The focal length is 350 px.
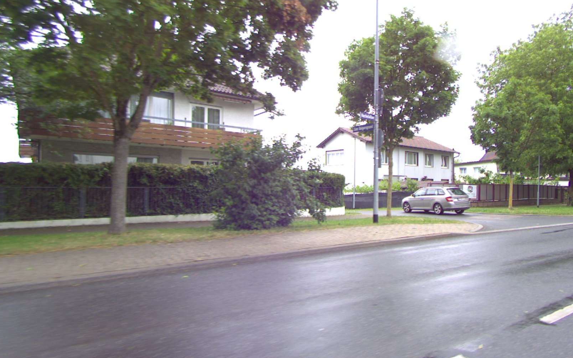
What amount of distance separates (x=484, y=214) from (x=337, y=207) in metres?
6.79

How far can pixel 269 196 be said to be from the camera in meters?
10.3

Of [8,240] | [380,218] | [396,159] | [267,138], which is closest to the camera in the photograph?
[8,240]

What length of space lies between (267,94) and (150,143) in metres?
9.30

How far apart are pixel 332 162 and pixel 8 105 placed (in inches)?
1194

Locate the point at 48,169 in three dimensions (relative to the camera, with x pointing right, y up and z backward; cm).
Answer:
(-729, 29, -1101)

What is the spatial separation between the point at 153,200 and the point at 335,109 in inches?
311

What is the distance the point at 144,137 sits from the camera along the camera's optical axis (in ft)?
51.3

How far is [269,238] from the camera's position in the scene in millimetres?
7258

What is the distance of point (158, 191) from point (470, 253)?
10.5m

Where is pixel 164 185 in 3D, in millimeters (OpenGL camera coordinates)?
(-4519, -247, -13136)

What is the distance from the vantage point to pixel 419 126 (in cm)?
1395

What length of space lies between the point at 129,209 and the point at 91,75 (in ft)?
19.8

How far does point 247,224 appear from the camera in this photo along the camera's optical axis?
9.82 meters

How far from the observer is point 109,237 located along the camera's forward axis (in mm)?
7253

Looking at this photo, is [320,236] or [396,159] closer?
[320,236]

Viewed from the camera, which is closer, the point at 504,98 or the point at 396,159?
the point at 504,98

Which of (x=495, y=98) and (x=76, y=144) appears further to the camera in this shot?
(x=495, y=98)

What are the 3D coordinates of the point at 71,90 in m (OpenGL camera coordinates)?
(-5.19, 2.05, -8.61)

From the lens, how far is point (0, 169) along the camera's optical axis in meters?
10.4

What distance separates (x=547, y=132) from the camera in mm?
22228

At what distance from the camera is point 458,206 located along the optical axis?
17495 millimetres

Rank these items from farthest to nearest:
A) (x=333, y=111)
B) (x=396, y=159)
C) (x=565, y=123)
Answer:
(x=396, y=159) → (x=565, y=123) → (x=333, y=111)
